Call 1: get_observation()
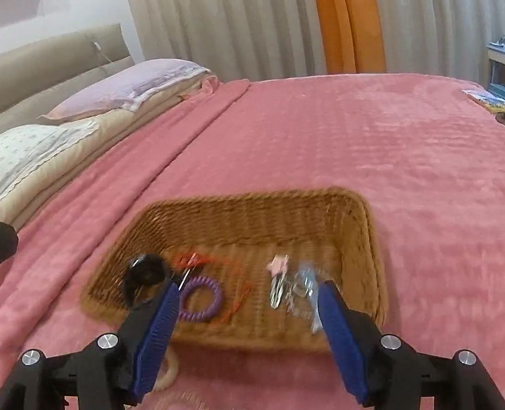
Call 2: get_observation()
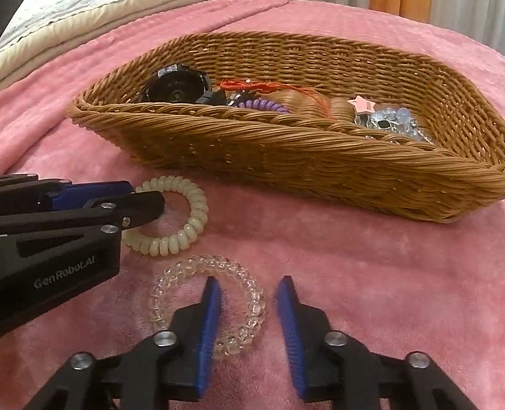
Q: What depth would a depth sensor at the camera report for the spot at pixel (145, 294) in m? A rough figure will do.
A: Estimated at 0.12 meters.
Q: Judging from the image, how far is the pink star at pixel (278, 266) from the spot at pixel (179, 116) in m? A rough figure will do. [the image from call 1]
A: I'd say 0.81 meters.
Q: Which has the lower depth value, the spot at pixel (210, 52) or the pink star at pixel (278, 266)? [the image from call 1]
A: Closer: the pink star at pixel (278, 266)
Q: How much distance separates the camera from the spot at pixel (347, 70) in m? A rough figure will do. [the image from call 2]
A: The depth is 0.23 meters.
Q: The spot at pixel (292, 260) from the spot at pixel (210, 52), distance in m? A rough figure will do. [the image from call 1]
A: I get 1.96 meters.
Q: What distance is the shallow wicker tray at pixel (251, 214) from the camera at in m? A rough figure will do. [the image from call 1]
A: Depth: 0.33 meters.
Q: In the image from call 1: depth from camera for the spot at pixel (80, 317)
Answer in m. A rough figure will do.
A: Looks like 0.29 meters.
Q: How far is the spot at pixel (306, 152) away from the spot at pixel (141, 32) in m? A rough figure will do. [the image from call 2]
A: Estimated: 0.61 meters.
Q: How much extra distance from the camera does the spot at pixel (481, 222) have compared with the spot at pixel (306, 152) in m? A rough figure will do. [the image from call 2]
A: Around 0.03 meters, I think.
